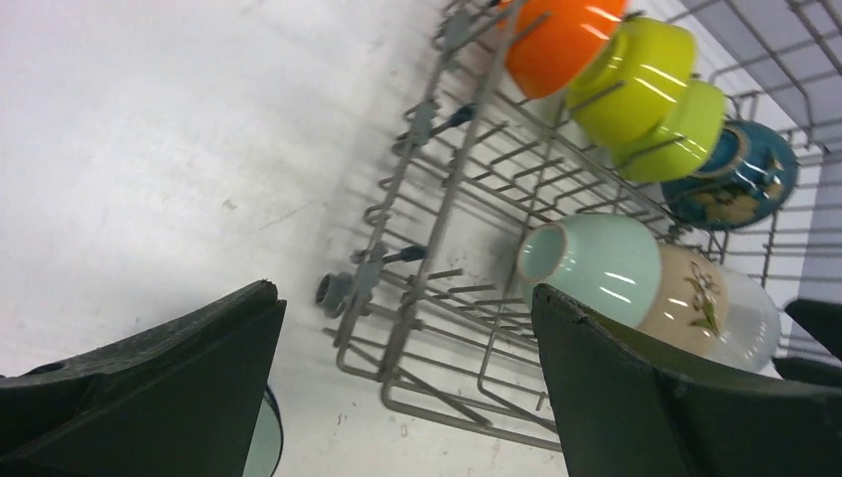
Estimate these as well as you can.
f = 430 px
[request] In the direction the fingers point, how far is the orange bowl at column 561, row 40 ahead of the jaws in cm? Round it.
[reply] 22 cm
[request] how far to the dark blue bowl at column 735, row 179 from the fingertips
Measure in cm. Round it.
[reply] 41 cm
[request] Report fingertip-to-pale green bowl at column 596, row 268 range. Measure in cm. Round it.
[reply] 21 cm
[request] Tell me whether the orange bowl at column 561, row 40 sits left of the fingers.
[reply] No
